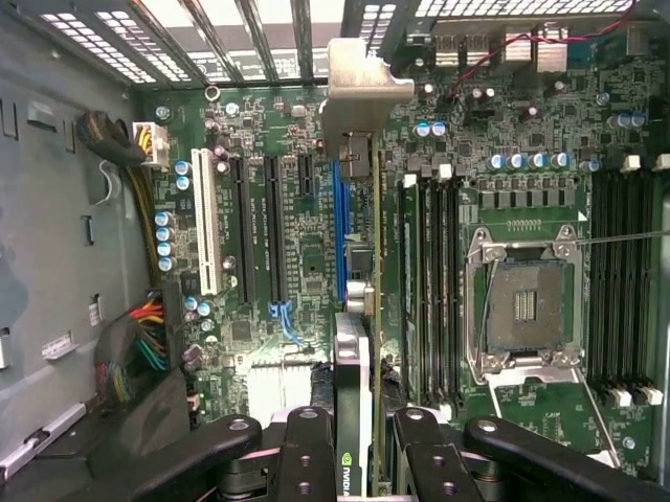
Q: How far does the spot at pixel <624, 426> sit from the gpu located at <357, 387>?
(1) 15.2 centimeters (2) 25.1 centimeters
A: 2
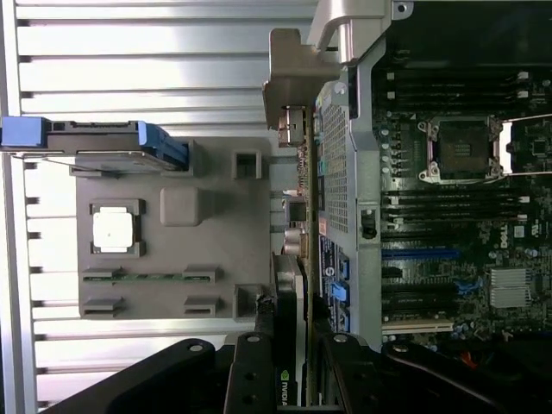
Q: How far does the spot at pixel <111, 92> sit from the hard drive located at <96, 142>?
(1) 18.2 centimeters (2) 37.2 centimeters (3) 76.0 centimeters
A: 1
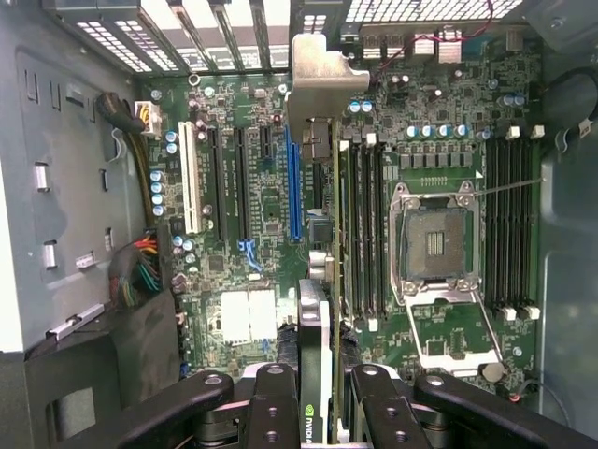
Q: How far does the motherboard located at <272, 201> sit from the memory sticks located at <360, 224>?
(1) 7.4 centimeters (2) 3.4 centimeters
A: 1
